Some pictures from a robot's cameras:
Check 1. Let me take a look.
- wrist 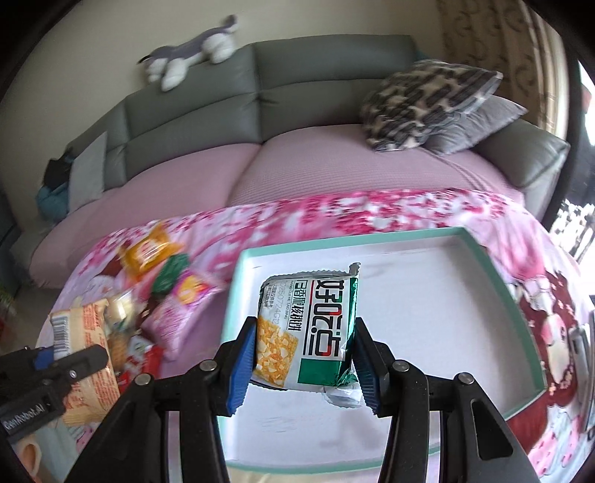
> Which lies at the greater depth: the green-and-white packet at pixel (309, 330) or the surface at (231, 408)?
The green-and-white packet at pixel (309, 330)
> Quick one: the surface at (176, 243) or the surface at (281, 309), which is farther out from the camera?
The surface at (176, 243)
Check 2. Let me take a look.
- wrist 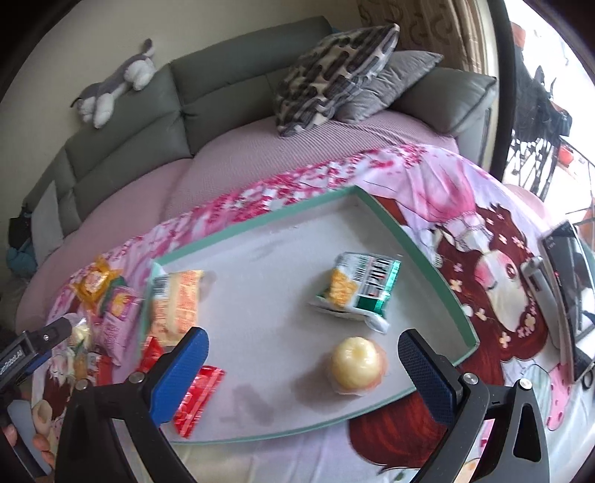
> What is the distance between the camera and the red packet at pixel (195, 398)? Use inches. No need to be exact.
~6 inches
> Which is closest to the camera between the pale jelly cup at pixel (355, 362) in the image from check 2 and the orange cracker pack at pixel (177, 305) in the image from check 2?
The pale jelly cup
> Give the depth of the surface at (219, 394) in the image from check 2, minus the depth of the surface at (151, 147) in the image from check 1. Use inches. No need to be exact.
-26 inches
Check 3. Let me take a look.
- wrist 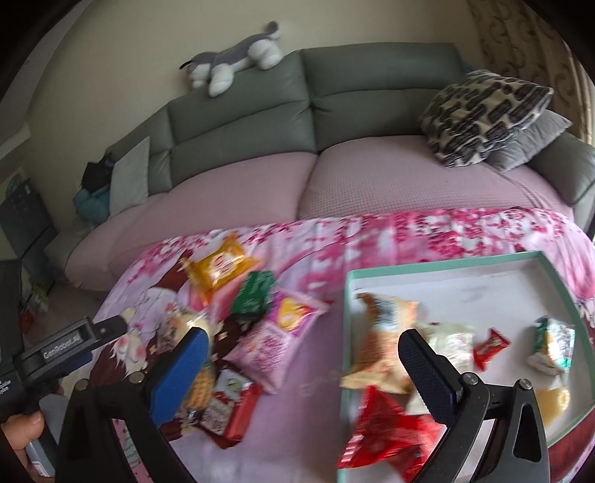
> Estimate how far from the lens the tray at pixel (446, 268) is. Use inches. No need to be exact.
~9 inches
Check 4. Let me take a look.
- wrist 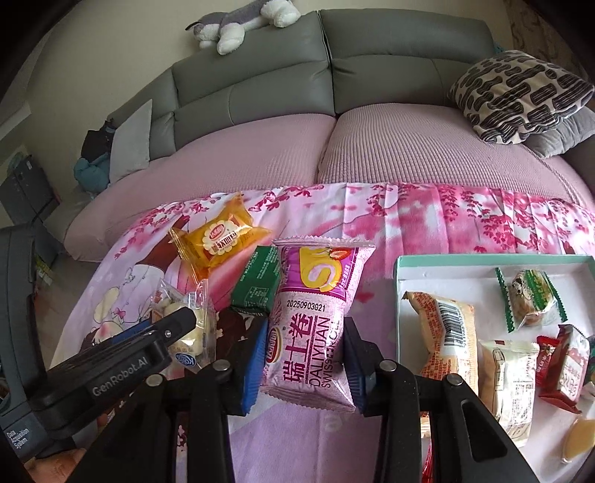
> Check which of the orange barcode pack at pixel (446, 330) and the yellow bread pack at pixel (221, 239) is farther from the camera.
The yellow bread pack
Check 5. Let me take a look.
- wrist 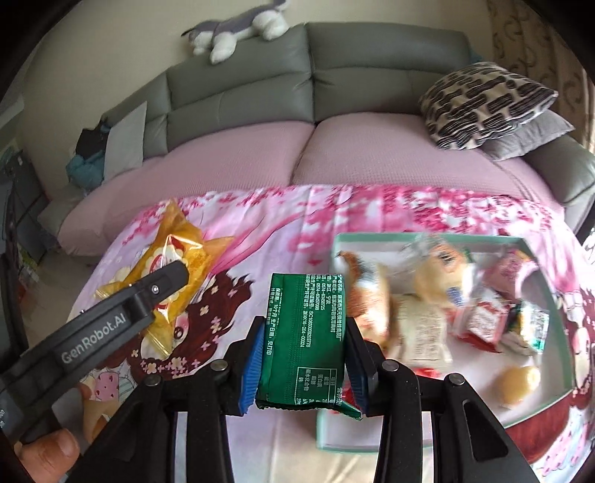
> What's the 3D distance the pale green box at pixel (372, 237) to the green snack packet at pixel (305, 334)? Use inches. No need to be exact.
~8 inches
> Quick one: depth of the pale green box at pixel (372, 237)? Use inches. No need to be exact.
~11 inches
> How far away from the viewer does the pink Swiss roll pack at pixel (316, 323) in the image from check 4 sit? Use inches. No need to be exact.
~4 inches
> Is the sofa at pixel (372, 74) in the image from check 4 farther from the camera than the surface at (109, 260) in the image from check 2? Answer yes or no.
Yes
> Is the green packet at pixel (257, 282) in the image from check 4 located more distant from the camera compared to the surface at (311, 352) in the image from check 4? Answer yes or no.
Yes
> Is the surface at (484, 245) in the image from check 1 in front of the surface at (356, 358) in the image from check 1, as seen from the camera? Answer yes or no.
No
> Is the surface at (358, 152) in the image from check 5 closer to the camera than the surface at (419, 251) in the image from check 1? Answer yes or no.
No
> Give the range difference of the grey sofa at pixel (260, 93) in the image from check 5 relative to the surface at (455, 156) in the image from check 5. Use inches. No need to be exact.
~14 inches
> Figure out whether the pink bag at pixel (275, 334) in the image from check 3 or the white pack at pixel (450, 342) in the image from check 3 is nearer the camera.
The white pack
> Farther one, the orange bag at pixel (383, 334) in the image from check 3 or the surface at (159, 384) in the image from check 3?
The orange bag at pixel (383, 334) in the image from check 3
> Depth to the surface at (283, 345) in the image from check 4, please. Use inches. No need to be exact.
~4 inches
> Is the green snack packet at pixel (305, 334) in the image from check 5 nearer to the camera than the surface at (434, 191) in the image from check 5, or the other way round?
The green snack packet at pixel (305, 334) in the image from check 5
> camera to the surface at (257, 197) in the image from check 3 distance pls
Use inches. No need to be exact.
~22 inches
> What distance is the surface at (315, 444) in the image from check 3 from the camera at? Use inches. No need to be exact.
~6 inches
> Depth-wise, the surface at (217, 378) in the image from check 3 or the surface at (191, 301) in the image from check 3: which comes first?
The surface at (217, 378) in the image from check 3
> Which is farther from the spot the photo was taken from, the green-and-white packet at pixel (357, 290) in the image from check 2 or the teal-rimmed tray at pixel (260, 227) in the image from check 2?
The teal-rimmed tray
